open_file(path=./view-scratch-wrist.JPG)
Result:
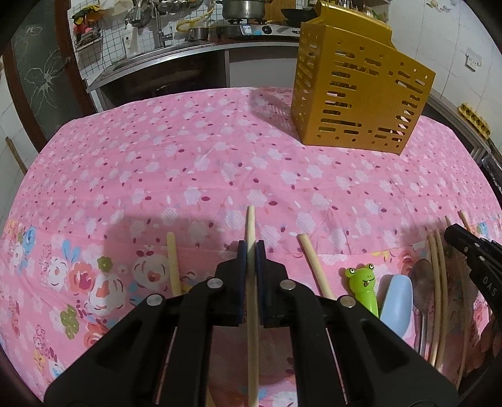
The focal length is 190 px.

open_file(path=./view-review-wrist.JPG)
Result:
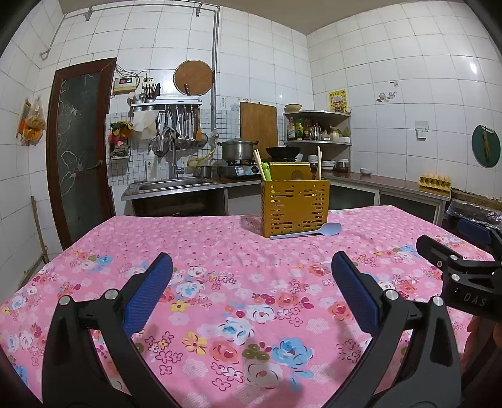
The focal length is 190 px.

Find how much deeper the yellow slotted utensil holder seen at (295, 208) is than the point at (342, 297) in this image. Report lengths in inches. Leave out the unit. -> 8.1
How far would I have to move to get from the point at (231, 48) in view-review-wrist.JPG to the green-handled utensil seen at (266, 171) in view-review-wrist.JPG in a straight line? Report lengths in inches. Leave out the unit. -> 72.1
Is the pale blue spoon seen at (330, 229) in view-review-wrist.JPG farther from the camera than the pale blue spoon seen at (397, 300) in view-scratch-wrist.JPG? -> yep
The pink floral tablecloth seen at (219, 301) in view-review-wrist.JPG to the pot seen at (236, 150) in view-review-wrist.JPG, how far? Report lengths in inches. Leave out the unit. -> 50.3
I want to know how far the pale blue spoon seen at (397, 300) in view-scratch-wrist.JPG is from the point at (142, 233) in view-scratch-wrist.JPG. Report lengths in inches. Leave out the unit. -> 7.8
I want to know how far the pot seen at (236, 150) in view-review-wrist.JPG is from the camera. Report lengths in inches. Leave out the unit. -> 55.3
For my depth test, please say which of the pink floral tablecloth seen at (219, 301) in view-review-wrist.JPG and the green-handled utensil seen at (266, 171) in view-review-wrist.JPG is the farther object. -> green-handled utensil
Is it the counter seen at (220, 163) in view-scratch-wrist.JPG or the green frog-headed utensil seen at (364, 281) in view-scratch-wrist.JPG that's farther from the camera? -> counter
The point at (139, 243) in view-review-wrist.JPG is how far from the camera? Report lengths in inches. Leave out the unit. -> 15.0
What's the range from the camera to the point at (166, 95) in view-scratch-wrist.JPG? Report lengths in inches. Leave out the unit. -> 11.2
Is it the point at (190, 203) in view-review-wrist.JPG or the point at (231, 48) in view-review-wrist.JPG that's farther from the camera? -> point at (231, 48) in view-review-wrist.JPG
